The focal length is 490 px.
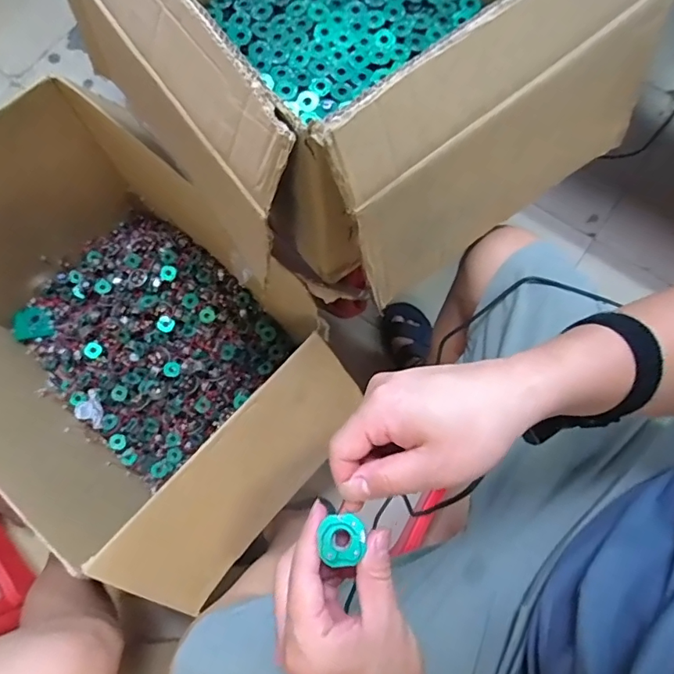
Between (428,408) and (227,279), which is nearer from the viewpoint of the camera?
(428,408)

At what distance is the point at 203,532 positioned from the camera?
702 millimetres

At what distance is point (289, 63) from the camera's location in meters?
0.691

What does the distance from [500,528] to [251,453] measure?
13.61 inches

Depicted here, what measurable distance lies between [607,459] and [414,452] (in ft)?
0.988

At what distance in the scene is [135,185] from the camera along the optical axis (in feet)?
3.579

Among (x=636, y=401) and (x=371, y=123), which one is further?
(x=371, y=123)

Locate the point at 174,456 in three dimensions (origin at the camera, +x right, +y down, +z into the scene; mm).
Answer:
(-352, 259, 1056)

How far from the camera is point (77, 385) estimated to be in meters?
1.068

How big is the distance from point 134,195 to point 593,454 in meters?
1.079

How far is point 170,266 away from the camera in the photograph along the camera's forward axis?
3.427ft

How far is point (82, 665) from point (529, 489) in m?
0.546

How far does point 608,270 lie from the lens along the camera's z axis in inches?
48.94

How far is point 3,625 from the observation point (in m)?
0.853

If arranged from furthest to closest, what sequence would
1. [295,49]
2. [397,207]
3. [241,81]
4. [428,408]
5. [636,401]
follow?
[295,49]
[397,207]
[241,81]
[636,401]
[428,408]

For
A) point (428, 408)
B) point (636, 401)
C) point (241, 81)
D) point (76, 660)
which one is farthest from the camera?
point (76, 660)

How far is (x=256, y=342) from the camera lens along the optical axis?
1052 mm

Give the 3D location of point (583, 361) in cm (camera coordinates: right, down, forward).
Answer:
(15.1, 1.5, 29.8)

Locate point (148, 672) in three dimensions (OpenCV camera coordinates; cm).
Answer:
(-29.9, 53.0, 76.9)

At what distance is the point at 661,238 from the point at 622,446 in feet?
3.449

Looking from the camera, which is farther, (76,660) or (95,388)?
(95,388)

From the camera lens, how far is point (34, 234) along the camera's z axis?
1035 millimetres

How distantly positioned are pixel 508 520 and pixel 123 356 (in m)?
0.864
